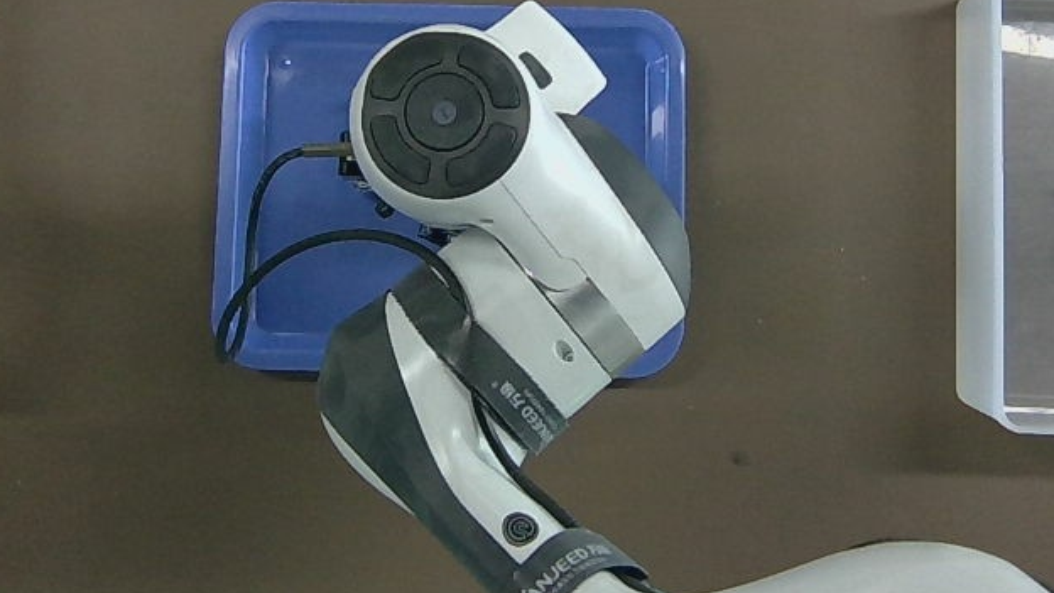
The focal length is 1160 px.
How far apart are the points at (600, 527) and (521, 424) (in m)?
0.368
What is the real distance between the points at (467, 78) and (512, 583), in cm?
19.6
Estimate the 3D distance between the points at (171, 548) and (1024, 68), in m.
0.711
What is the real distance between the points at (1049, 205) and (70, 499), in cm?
74.0
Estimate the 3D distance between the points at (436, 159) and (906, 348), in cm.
51.5
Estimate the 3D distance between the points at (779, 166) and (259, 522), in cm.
45.8
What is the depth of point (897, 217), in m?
0.848
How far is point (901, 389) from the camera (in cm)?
84.1
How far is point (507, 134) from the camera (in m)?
0.460
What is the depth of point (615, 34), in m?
0.847
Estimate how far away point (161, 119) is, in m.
0.861
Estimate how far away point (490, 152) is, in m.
0.458
